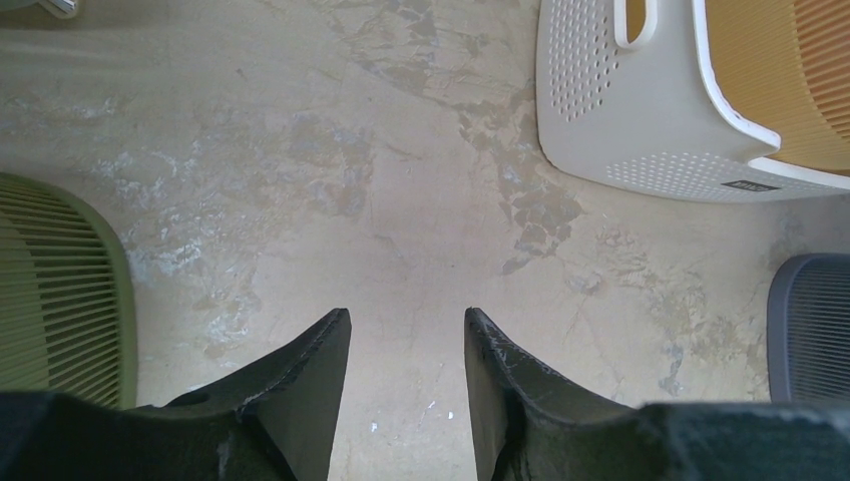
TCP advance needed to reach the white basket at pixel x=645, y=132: 20.2 cm
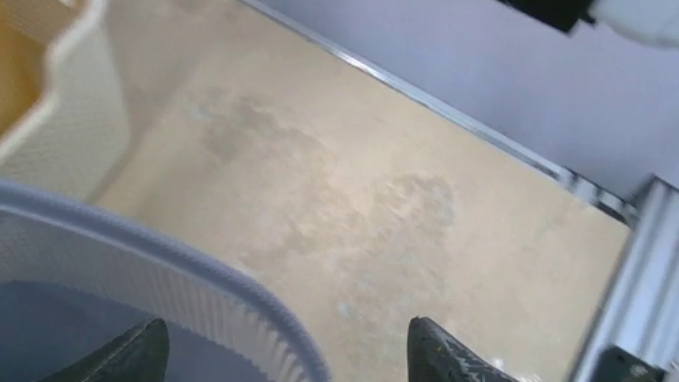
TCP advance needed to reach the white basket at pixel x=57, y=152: 27.5 cm
